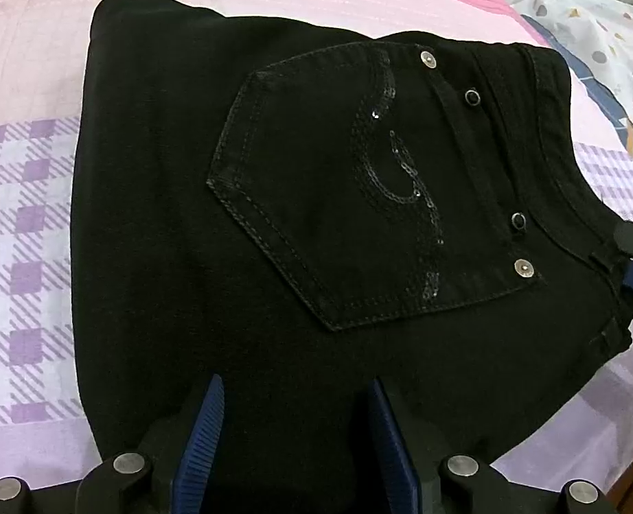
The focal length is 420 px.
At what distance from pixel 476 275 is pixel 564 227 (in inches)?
2.83

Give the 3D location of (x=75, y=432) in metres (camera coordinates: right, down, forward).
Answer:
(-0.074, 0.054, 0.108)

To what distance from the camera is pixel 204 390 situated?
0.316ft

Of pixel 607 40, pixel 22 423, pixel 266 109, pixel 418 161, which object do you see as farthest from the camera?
pixel 607 40

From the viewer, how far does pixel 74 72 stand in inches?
7.19

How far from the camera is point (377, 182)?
156 mm

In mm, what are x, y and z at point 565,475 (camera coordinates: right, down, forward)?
(122, 103, 159)

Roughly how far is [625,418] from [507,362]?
137mm

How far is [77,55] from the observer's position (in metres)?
0.189

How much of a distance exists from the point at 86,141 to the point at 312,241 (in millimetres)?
84

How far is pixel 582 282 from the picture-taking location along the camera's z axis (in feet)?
0.580

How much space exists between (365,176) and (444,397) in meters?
0.084

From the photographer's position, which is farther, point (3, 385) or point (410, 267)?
point (410, 267)

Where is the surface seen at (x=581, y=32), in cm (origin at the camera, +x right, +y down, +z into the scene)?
(54.6, -46.3, 65.5)

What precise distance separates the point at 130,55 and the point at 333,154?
3.29 inches

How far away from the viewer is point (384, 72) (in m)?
0.169

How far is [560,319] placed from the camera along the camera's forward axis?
6.48 inches

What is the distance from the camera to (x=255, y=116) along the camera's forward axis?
0.463 ft

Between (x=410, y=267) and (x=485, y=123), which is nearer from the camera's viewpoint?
(x=410, y=267)

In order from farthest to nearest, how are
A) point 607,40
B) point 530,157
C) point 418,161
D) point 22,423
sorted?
point 607,40 > point 530,157 > point 418,161 > point 22,423

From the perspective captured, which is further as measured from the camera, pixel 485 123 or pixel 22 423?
pixel 485 123

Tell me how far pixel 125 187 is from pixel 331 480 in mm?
106

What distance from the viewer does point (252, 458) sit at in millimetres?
106
